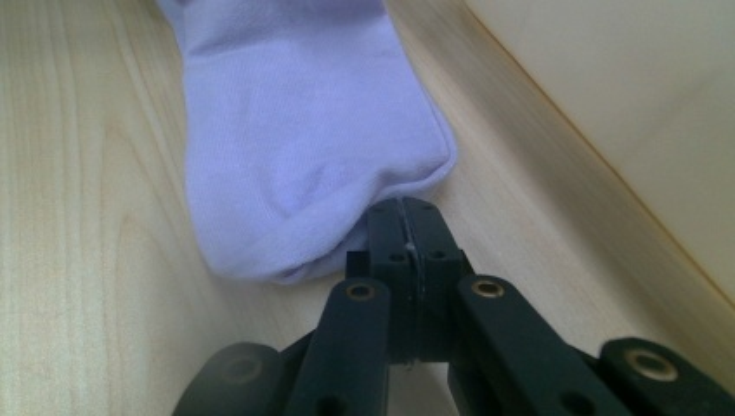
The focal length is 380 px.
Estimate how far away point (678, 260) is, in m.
0.111
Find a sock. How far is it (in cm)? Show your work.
Pixel: (319, 134)
Edge pixels: (188, 146), (435, 111)
Size in pixels = sqrt((435 - 188)**2 + (146 - 111)**2) = 249 px
Physical size ~ 7.6 cm
Depth = focal length * physical size / size in pixels = 380 * 7.6 / 249 = 11.6 cm
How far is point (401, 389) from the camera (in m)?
0.092
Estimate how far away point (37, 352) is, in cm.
10.2
